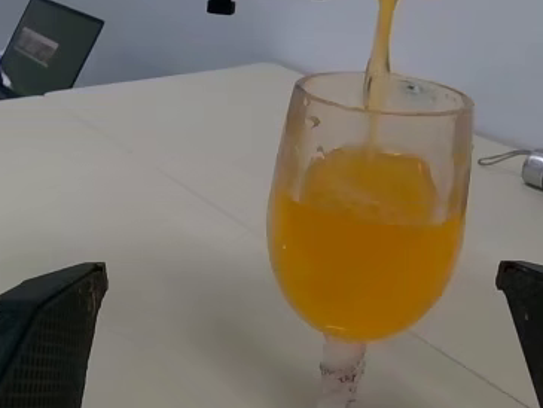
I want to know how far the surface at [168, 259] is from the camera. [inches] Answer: approx. 16.1 in
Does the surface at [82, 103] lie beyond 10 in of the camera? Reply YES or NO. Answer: YES
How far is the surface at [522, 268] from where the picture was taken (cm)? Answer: approx. 9.8 cm
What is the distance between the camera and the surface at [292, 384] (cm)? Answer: approx. 30.8 cm
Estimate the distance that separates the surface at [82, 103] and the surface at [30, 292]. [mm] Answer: approx. 672 mm
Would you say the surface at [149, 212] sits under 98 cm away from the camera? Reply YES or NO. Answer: YES
